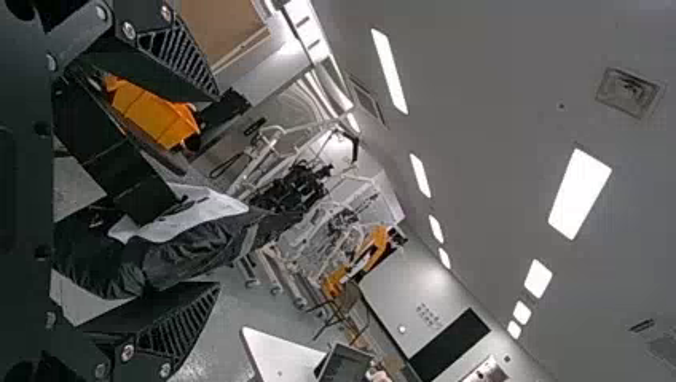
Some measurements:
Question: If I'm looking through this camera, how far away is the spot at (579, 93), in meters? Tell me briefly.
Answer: From the lens, the spot at (579, 93) is about 2.164 meters away.

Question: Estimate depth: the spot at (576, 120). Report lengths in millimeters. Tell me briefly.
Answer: The camera is separated from the spot at (576, 120) by 2336 millimeters.

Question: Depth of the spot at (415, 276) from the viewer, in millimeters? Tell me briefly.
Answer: The distance between the lens and the spot at (415, 276) is 7928 millimeters.

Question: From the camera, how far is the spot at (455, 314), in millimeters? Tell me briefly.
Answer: The z-distance from the camera to the spot at (455, 314) is 7609 millimeters.

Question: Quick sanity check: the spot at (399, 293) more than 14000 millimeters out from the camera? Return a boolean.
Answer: false

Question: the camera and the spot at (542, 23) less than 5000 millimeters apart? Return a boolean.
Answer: true

